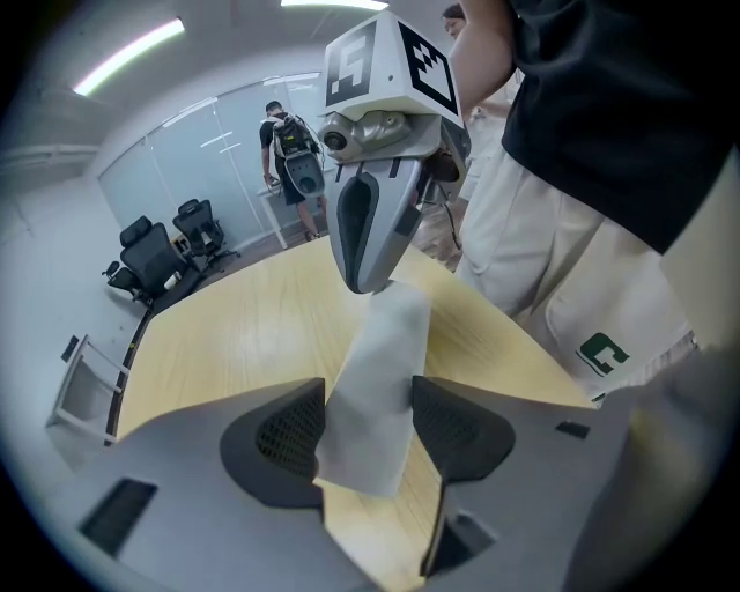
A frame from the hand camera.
(1) Going by depth from the camera, is the point at <239, 273> the nearer one relative to the point at <261, 257>?
Solution: Yep
(2) So how far away from us is the point at <444, 323> in this picture?
Solution: 187 millimeters
(3) how far the point at <452, 375> from the point at <392, 134>
Solution: 196 millimeters
(4) Nearer to camera: the point at <392, 134>, or the point at <452, 375>?
Solution: The point at <392, 134>
(5) What's the camera's distance to the point at <466, 248>?
Solution: 264 millimeters
(6) Based on this photo, what's the distance between the point at <466, 248> and the point at <261, 257>?
Solution: 2671 millimeters
(7) what depth is the point at <384, 146> at
Solution: 99 millimeters
